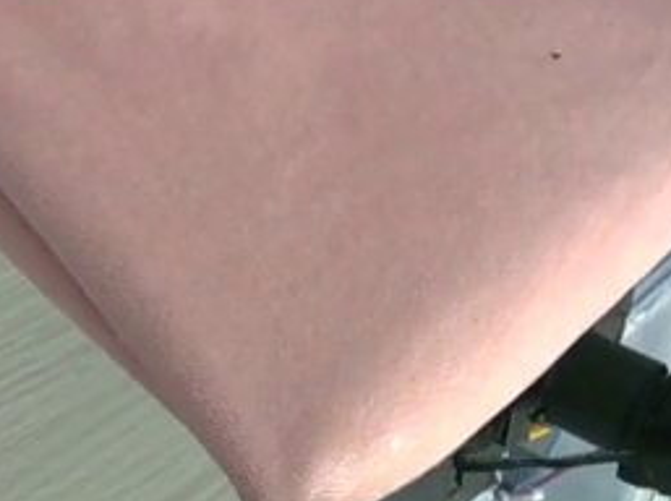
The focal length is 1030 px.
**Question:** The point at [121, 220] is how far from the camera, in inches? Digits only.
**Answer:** 6.3

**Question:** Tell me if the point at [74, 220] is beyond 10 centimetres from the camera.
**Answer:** yes

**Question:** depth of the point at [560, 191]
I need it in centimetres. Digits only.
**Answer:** 21.2

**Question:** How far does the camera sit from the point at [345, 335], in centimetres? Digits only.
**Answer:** 16.5

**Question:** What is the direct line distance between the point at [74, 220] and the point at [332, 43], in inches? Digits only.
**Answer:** 3.0

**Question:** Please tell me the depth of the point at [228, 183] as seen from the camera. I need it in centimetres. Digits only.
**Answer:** 17.7

